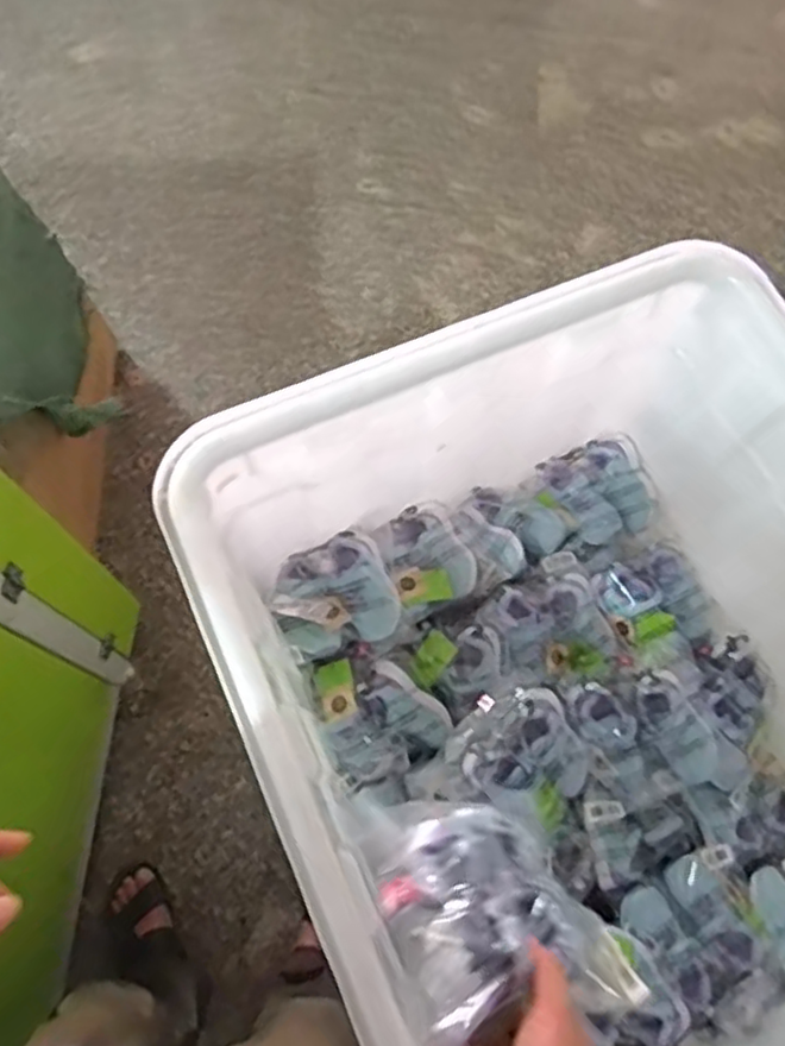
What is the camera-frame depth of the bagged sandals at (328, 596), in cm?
107.4
